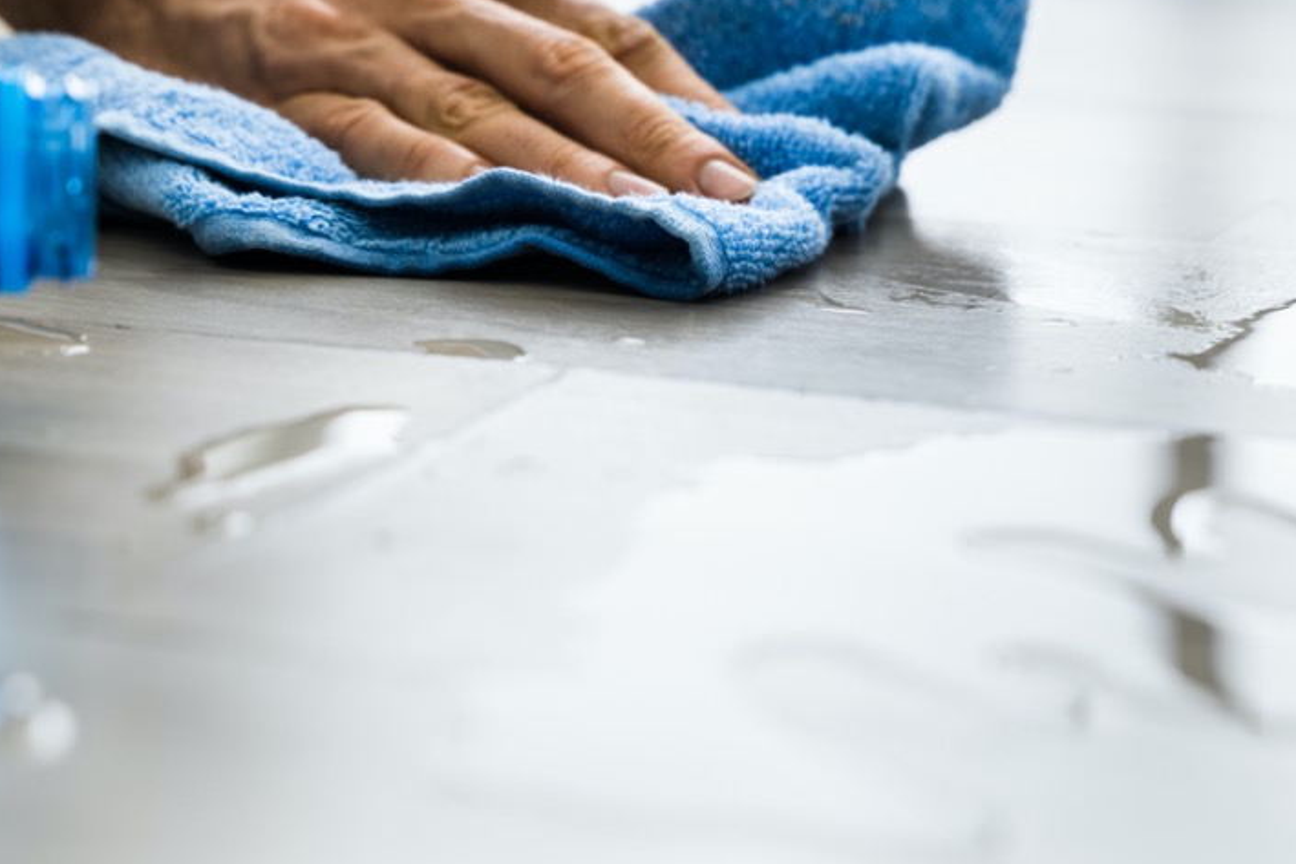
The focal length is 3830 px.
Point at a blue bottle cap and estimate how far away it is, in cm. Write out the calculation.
Position in the image: (15, 185)
Opposite edges: (2, 291), (26, 73)
Apparent size = sqrt((26 - 2)^2 + (291 - 73)^2) = 219 px
Actual size: about 3.9 cm
Distance = focal length * actual size / apparent size = 3830 * 3.9 / 219 = 68.2 cm
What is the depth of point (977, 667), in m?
0.621
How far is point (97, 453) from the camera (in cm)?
69.2
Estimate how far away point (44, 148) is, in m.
0.673
